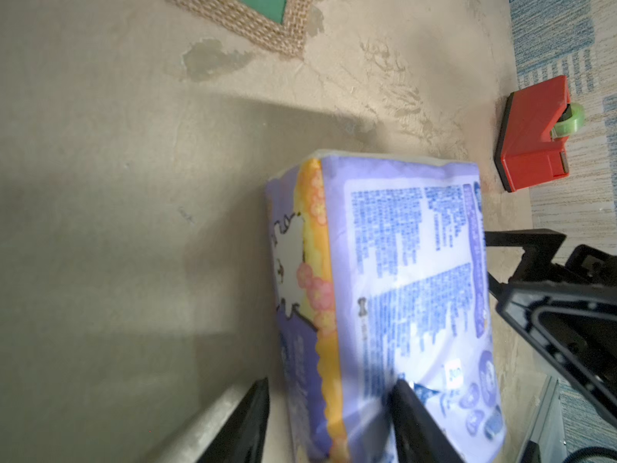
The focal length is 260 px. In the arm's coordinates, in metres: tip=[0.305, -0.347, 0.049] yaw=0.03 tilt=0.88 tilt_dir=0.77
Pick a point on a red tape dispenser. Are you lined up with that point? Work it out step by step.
Red tape dispenser: pixel (531, 132)
Spot straight below the gripper: (333, 371)
Error right in the picture ≈ 0.326 m
Error up in the picture ≈ 0.172 m
Picture right, in the arm's axes = (cos(yaw), sin(yaw)) = (cos(0.03), sin(0.03)) = (1.000, 0.030)
Picture up, in the arm's axes = (-sin(yaw), cos(yaw)) = (-0.030, 1.000)
Move = error right × picture right + error up × picture up = 0.326 × (1.000, 0.030) + 0.172 × (-0.030, 1.000) = (0.321, 0.182) m
Target = tip + move = (0.305, -0.347) + (0.321, 0.182) = (0.626, -0.165) m
Distance to move = √(0.321² + 0.182²) = 0.369 m
Lined up (within 0.02 m)? 0.369 ≥ 0.02, so no
